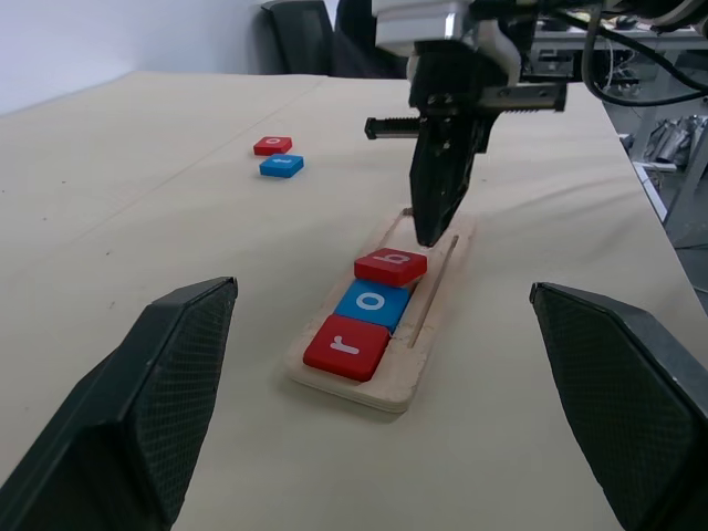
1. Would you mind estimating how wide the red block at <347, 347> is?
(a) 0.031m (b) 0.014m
a
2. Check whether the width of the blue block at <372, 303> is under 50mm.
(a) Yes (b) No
a
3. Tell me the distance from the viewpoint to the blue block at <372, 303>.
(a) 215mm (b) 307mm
a
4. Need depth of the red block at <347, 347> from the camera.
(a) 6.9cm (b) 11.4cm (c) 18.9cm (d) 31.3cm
c
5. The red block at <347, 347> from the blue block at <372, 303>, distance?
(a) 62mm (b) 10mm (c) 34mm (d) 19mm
c
